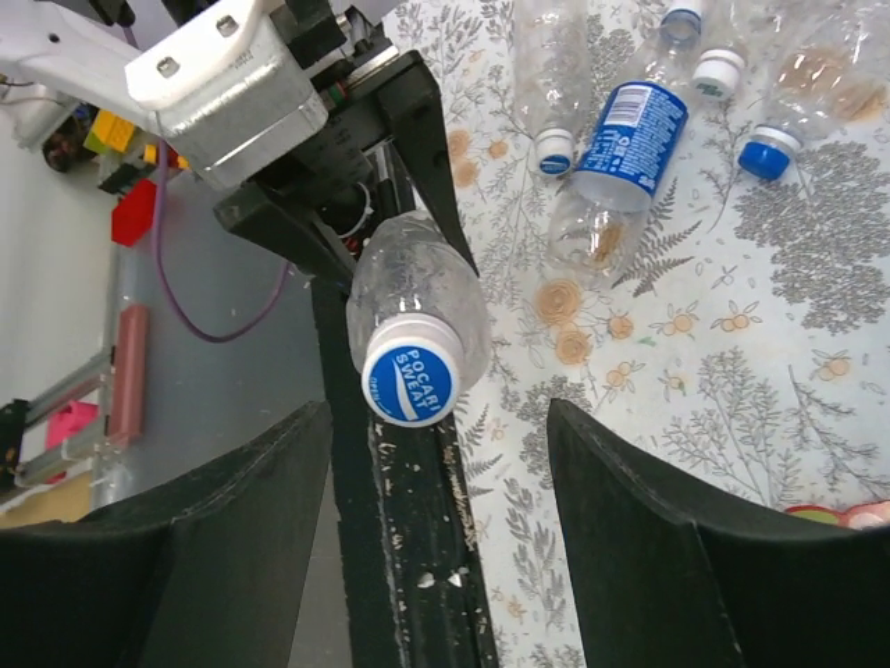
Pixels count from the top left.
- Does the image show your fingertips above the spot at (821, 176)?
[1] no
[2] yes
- 1
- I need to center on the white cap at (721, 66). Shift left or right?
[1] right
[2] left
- 1
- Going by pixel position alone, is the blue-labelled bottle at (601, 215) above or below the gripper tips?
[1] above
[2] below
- 1
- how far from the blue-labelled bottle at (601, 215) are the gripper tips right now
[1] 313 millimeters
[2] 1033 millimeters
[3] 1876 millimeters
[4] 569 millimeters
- 1
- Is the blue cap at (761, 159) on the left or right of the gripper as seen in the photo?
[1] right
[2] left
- 1
